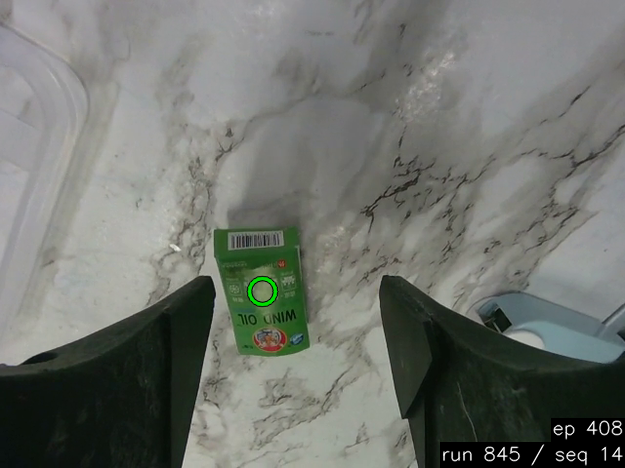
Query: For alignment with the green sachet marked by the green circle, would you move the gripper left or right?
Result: left
